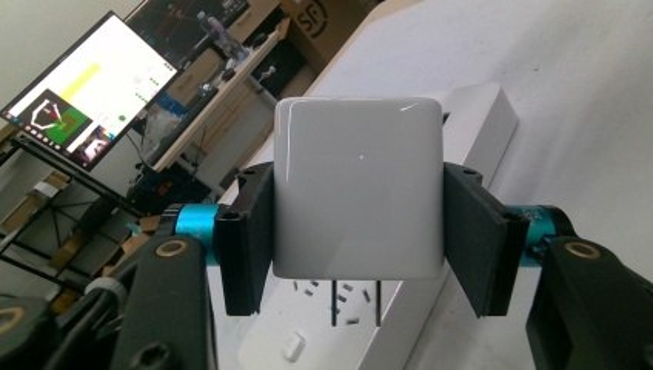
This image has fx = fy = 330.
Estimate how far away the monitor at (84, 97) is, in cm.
142.2
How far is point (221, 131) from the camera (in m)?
2.502
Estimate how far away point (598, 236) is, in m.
0.140
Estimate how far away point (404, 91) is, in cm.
32.4
